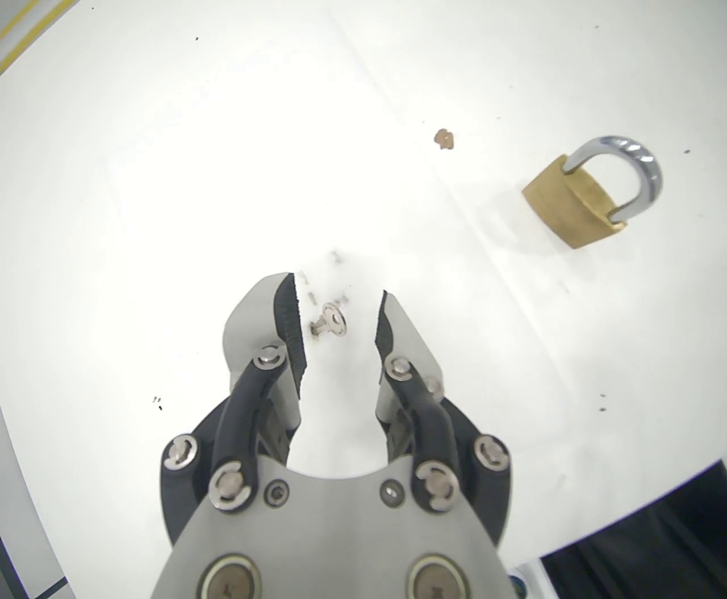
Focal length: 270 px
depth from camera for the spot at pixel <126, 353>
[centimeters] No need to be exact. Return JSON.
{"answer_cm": 19}
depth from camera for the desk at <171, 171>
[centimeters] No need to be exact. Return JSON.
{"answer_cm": 19}
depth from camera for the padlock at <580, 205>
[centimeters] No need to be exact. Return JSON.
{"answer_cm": 12}
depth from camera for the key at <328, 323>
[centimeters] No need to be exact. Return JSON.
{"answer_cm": 17}
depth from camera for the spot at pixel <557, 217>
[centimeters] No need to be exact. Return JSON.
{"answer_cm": 14}
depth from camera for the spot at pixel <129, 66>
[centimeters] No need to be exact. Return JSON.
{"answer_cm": 20}
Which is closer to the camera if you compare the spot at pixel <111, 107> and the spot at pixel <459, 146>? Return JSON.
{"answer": "spot at pixel <459, 146>"}
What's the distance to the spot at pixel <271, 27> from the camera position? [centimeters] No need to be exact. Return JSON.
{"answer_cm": 18}
